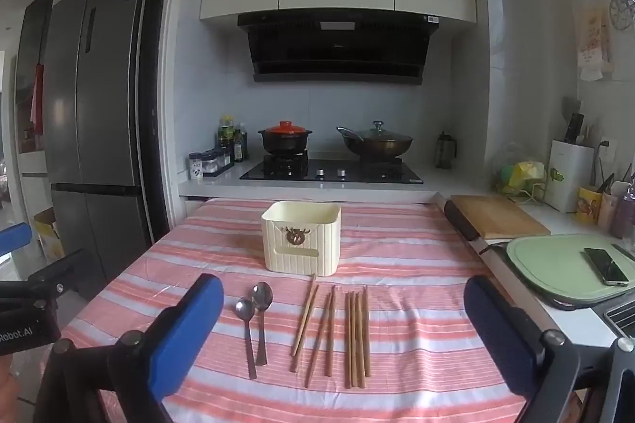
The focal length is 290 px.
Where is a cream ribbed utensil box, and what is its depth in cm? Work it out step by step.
Pixel: (301, 232)
Edge pixels: (263, 237), (339, 239)
Size in pixels = sqrt((339 - 263)^2 + (239 - 237)^2) = 76 px
Real size: about 16.1 cm
Depth = focal length * real size / size in pixels = 290 * 16.1 / 76 = 61.4 cm
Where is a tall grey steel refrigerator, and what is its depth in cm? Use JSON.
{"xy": [98, 155], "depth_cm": 96.9}
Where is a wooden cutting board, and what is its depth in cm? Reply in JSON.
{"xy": [496, 217], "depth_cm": 74.6}
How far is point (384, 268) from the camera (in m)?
0.640
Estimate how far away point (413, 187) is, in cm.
109.7
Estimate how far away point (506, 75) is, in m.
1.005
